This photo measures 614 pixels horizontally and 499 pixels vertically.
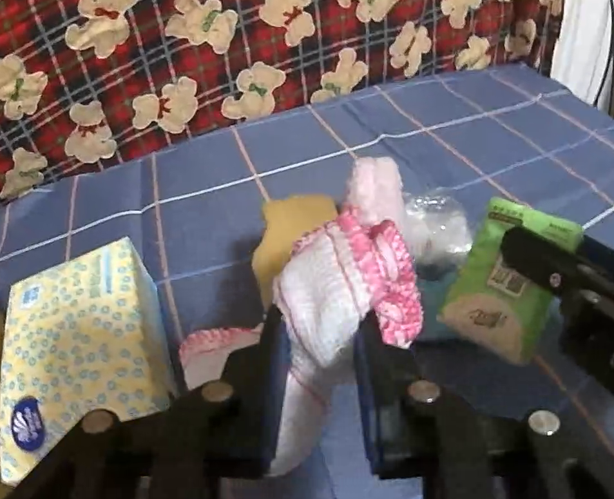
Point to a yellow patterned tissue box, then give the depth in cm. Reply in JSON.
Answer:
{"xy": [81, 350], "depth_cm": 15.7}

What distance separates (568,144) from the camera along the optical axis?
33.2 cm

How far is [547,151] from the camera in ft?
1.076

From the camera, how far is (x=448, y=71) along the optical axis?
465mm

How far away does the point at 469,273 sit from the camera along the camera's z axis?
0.171m

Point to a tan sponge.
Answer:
(289, 228)

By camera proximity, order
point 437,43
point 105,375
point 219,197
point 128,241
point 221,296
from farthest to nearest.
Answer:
1. point 437,43
2. point 219,197
3. point 221,296
4. point 128,241
5. point 105,375

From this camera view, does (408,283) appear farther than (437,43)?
No

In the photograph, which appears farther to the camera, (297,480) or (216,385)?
(297,480)

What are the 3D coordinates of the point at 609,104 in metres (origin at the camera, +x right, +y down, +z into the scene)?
(0.566, -0.259, 0.539)

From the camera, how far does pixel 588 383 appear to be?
0.170 metres

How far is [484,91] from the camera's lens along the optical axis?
42.5 cm

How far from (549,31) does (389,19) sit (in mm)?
280

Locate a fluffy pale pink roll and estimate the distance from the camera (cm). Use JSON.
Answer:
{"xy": [377, 182], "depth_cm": 20.2}

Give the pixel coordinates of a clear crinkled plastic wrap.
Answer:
[435,220]

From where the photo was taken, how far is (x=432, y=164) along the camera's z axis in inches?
12.80

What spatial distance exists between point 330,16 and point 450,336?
1.124 ft

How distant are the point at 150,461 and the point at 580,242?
0.578ft

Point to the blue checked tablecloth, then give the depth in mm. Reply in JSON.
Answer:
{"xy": [559, 137], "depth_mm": 342}

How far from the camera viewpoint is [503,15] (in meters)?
0.432

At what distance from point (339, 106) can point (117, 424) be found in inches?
15.66

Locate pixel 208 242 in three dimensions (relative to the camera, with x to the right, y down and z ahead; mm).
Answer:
(-72, -5, 280)
